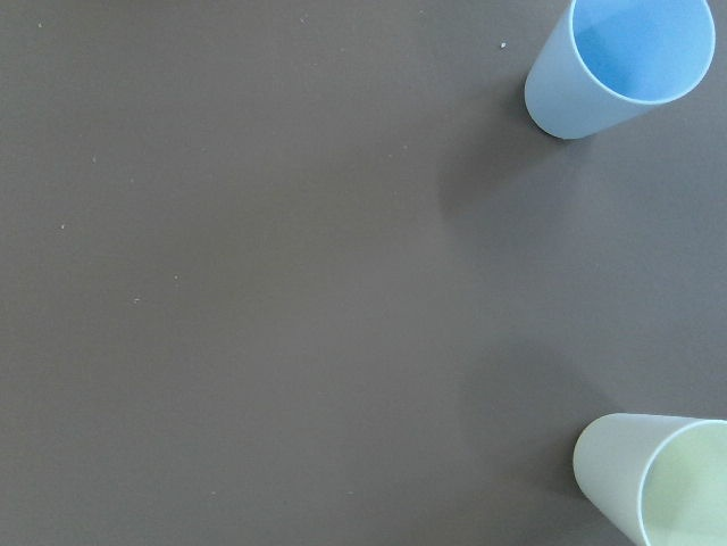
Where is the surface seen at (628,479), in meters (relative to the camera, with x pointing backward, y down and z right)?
(-0.244, 0.094, 0.122)

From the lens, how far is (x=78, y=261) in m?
0.302

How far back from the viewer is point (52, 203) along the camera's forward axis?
0.304 metres

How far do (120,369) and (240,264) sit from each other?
3.49 inches

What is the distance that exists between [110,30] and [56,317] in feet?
0.572

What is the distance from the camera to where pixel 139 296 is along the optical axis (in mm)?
303

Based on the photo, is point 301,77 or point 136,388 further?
point 301,77

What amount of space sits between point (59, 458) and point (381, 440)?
17.9cm

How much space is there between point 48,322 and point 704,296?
0.397 metres

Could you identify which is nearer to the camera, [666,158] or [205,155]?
[205,155]

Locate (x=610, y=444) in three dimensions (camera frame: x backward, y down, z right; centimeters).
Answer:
(-27.6, 8.8, 12.9)

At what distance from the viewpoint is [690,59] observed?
27.0cm

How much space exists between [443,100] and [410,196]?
0.214ft

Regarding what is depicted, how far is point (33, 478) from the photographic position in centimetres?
28.8

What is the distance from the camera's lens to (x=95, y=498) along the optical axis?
29.0 cm

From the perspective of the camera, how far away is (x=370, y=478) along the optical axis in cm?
30.5

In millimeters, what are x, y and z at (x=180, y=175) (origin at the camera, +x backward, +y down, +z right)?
(-313, -59, -109)

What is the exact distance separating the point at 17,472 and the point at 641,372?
366 mm

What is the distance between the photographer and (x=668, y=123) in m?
0.346

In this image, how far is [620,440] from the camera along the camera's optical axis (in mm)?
269

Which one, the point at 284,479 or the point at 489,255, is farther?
the point at 489,255
